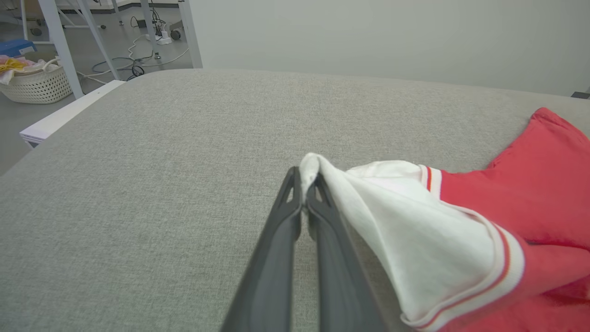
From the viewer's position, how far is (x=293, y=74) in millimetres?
406

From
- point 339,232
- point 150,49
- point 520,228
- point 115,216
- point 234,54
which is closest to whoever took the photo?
point 339,232

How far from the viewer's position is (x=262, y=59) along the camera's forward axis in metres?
0.65

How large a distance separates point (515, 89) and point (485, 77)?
11.7 cm

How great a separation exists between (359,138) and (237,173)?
140 millimetres

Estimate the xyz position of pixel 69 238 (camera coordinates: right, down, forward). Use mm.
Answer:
(-176, 63, 166)

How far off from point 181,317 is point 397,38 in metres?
0.70

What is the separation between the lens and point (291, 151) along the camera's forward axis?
0.779 ft

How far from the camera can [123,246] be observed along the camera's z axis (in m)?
0.16

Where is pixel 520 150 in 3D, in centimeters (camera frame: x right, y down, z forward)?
(25.5, -0.9, 24.2)

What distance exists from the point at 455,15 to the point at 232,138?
63.6cm

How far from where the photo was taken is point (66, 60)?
2.678 ft

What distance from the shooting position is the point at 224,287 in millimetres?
149

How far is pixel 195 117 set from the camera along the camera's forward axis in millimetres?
280

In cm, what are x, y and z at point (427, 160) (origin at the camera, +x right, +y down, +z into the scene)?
(13.9, 0.3, 23.4)

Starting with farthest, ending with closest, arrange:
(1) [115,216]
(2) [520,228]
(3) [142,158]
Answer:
(3) [142,158] > (1) [115,216] > (2) [520,228]

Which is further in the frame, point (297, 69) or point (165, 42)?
point (165, 42)

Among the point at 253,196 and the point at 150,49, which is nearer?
the point at 253,196

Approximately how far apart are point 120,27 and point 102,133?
2519mm

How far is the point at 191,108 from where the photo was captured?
0.974 ft

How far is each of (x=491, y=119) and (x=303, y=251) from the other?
32.5cm

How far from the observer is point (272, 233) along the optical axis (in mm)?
70

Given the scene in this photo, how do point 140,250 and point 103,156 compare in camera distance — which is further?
point 103,156
